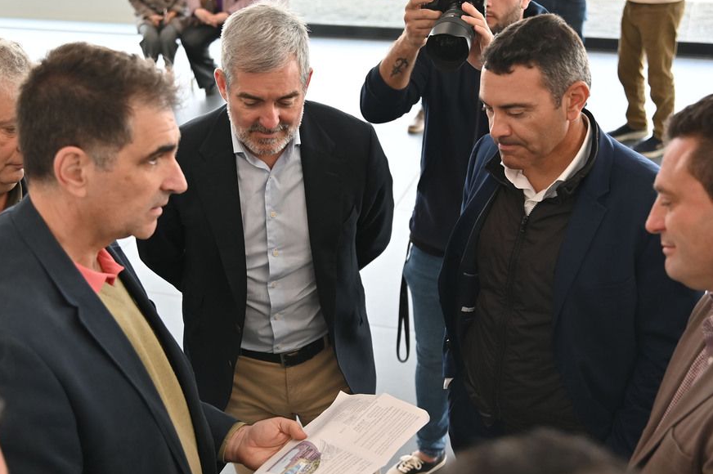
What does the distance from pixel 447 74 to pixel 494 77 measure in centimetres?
74

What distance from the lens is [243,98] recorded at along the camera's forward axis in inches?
87.2

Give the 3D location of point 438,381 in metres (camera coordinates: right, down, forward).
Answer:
(0.30, 0.54, 3.10)

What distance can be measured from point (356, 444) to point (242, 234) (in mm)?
714

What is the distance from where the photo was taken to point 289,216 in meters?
2.36

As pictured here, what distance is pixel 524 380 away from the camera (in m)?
2.18

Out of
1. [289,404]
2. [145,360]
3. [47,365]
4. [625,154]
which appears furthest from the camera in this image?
[289,404]

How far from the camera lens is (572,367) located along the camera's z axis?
208cm

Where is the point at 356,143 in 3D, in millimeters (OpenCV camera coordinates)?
(1, -274, 2443)

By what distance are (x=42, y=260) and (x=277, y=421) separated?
0.71 m

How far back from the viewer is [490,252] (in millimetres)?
2205

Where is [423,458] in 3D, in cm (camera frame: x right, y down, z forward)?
(25, 85, 319)

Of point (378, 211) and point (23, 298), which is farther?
point (378, 211)

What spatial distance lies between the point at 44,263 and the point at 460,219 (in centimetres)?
120

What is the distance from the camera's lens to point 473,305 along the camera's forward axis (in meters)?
2.27

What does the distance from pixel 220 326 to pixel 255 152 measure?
0.51 metres

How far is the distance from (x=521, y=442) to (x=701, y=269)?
89 centimetres

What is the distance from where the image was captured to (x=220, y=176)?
231cm

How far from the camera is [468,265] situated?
87.9 inches

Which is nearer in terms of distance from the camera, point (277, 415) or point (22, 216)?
point (22, 216)

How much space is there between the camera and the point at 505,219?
7.17 feet

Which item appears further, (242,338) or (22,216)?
(242,338)

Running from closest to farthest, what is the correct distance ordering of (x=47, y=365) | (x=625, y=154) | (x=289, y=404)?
(x=47, y=365) < (x=625, y=154) < (x=289, y=404)
